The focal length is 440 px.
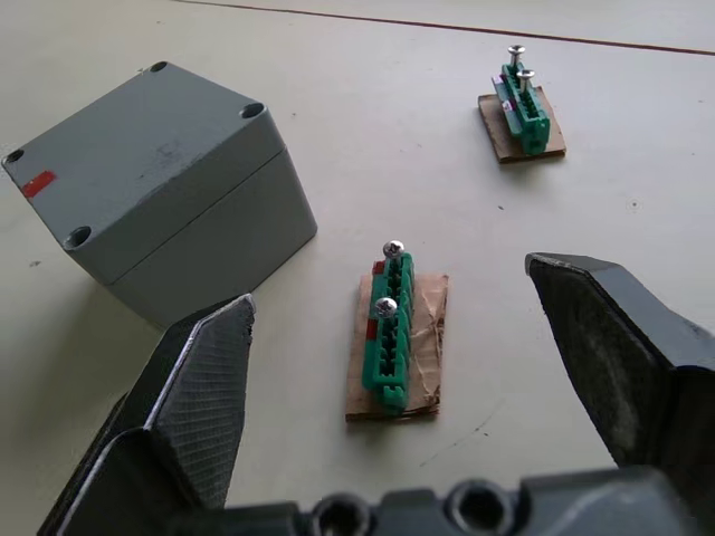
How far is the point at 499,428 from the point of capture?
0.12 m

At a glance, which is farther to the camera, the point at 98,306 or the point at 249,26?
the point at 249,26

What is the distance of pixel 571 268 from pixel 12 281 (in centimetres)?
21.0

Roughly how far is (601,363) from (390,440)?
0.06 meters

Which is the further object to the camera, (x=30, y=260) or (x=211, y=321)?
(x=30, y=260)

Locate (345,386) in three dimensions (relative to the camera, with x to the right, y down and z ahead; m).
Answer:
(-0.004, 0.036, 0.130)

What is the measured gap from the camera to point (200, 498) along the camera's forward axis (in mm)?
65

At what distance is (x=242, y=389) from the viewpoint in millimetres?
93

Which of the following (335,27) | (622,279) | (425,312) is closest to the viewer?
(622,279)

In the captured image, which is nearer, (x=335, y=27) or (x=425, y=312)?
(x=425, y=312)

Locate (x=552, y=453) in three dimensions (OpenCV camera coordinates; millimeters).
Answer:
(49, 47, 109)

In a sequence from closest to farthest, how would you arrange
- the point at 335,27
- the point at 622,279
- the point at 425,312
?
1. the point at 622,279
2. the point at 425,312
3. the point at 335,27

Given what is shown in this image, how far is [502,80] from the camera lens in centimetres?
19.2

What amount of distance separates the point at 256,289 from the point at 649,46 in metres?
0.22

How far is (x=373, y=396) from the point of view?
125mm

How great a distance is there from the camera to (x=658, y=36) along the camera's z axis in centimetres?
21.0

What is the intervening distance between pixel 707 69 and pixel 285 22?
0.769 ft

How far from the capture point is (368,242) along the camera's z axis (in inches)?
6.44

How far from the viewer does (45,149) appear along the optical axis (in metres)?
0.14

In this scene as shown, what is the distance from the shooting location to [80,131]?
0.484 ft

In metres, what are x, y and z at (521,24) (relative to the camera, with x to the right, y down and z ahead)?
(0.090, -0.134, 0.236)

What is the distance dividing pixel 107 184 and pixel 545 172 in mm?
152

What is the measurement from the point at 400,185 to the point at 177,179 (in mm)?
88
